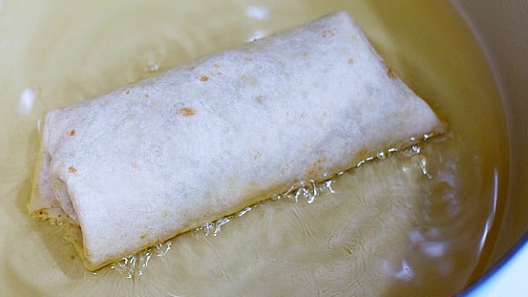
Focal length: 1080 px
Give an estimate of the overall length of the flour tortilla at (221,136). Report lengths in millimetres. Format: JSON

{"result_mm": 140}

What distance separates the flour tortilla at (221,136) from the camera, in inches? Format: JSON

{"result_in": 15.2}

